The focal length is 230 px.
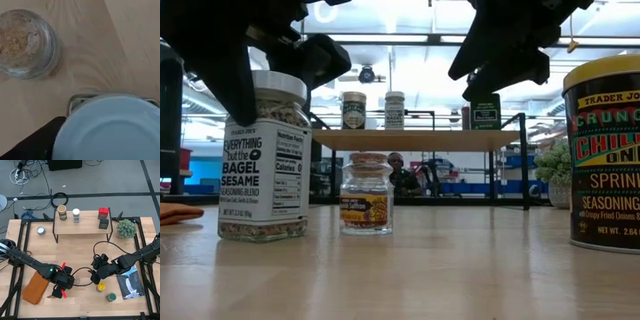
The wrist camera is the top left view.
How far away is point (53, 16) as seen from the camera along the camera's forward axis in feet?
0.597

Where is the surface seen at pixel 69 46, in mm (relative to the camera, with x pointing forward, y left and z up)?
(181, 8, 26)

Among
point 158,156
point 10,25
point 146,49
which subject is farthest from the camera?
point 146,49

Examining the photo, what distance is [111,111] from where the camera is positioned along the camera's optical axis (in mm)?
73

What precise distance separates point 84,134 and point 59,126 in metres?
0.022

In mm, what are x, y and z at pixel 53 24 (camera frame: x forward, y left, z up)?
(182, 20, 43)

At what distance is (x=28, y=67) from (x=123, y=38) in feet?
0.273

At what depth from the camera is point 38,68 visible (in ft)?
0.432

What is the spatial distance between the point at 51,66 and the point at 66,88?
0.038 metres

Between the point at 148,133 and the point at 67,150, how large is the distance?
0.026 metres

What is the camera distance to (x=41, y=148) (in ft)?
0.241

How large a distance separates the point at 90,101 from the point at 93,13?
11.8 cm

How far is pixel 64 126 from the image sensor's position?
0.249 ft

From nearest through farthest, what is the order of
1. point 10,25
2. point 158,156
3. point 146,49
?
point 158,156 < point 10,25 < point 146,49

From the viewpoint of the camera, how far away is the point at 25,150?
0.072m

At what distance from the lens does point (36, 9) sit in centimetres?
18.3

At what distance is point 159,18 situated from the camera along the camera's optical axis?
175 mm

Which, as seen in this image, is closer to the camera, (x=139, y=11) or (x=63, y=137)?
(x=63, y=137)

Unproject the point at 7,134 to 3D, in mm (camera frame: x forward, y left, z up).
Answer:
(184, 57, -43)

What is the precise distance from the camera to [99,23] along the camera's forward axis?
179mm

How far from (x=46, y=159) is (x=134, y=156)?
0.028 metres

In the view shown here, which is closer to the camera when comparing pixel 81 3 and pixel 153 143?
pixel 153 143

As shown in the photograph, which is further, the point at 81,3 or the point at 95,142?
the point at 81,3
